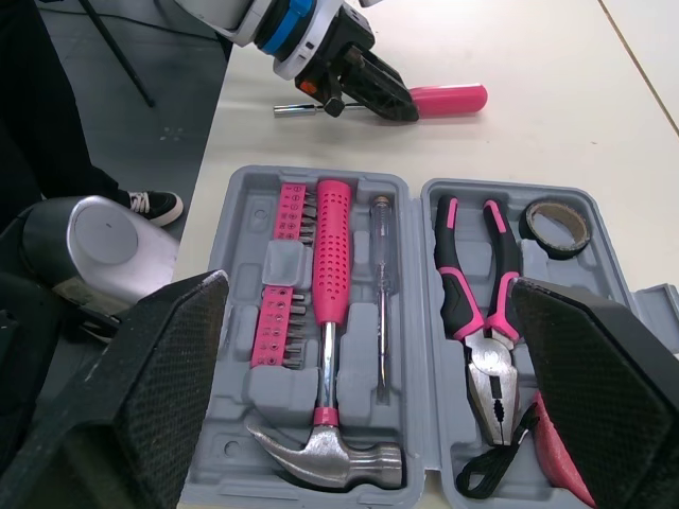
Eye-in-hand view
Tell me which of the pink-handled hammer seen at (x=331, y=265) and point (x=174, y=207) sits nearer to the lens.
the pink-handled hammer seen at (x=331, y=265)
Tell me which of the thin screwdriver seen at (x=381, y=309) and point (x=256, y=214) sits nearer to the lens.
the thin screwdriver seen at (x=381, y=309)
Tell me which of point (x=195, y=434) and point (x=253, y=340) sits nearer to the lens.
point (x=195, y=434)
